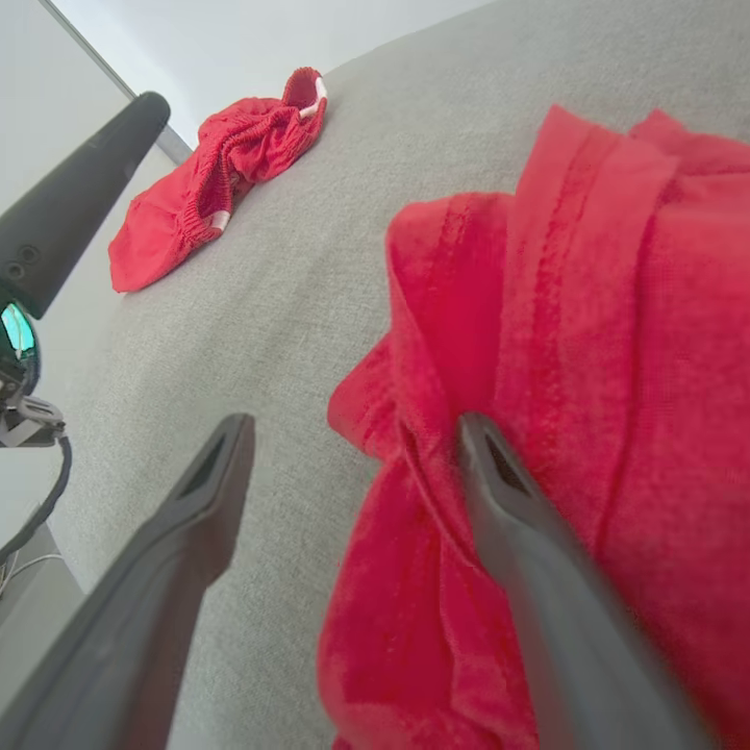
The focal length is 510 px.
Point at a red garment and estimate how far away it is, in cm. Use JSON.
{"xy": [259, 133], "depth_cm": 34.8}
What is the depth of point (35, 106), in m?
0.795
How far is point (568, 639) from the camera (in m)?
0.064
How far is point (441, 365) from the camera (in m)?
0.112
